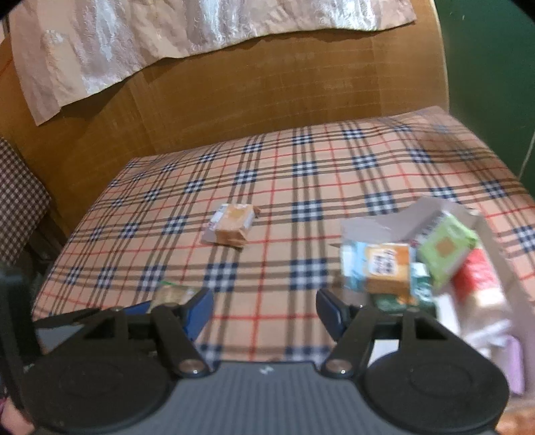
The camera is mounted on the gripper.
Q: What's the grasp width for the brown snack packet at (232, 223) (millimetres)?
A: Just about 54 mm.
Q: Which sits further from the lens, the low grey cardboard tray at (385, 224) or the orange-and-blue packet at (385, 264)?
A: Probably the low grey cardboard tray.
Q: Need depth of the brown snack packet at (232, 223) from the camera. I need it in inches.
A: I'd estimate 11.9 in.
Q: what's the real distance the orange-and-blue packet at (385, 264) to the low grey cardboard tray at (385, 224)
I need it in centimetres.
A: ~7.0 cm
